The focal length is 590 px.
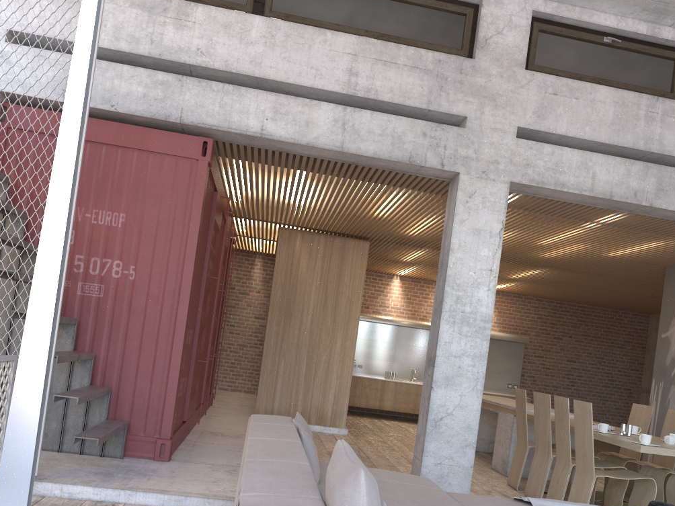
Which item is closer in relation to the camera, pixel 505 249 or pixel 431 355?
pixel 431 355

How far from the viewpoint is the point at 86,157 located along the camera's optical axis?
18.6ft

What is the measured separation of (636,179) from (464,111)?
75.6 inches

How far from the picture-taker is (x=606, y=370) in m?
14.2

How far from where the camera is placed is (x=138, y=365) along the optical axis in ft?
17.9

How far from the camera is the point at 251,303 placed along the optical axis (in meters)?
13.3

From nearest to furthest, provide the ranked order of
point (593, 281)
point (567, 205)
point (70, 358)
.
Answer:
point (70, 358), point (567, 205), point (593, 281)

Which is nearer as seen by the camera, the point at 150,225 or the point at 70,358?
the point at 70,358

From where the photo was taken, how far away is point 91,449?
5186 mm

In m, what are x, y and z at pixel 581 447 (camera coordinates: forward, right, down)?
(5.35, 2.31, 1.82)

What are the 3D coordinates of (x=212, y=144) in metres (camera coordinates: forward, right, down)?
(5.83, -1.19, -1.01)

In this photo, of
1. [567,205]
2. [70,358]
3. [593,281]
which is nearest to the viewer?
[70,358]

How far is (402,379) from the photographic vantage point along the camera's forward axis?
13.1 meters

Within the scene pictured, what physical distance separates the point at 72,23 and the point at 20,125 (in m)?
1.04

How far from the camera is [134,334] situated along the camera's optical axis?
5.49 metres

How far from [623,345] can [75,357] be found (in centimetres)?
1335

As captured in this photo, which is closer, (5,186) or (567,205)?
(5,186)

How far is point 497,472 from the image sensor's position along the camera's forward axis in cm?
764

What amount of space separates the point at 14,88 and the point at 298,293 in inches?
198

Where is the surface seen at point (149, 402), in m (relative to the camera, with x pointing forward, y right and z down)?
(5.42, -1.77, 1.40)

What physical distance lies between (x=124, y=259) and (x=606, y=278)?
27.6 ft

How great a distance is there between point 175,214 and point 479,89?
3222 millimetres

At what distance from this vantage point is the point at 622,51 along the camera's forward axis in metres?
6.52
